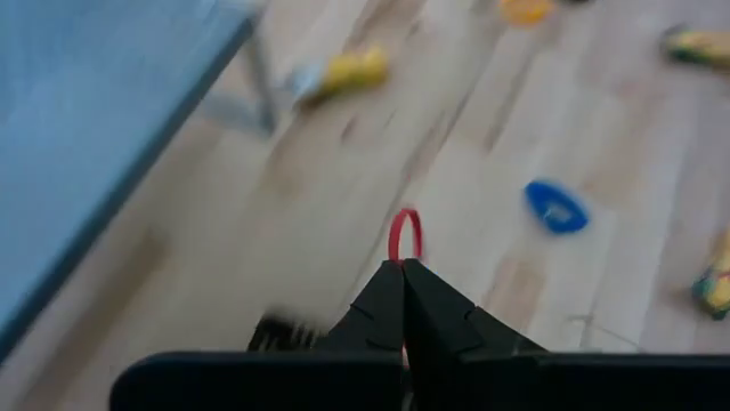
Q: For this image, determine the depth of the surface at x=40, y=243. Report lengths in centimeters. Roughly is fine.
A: Maybe 15 centimeters.
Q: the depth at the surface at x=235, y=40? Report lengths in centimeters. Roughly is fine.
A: Somewhere near 20 centimeters.
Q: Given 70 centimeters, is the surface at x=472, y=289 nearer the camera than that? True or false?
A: True
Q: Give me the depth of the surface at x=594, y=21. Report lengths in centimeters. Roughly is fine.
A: I'd estimate 42 centimeters.
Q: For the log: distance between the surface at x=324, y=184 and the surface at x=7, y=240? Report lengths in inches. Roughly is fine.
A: 8 inches or so.
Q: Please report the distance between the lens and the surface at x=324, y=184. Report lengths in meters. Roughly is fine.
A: 0.32 meters from the camera.
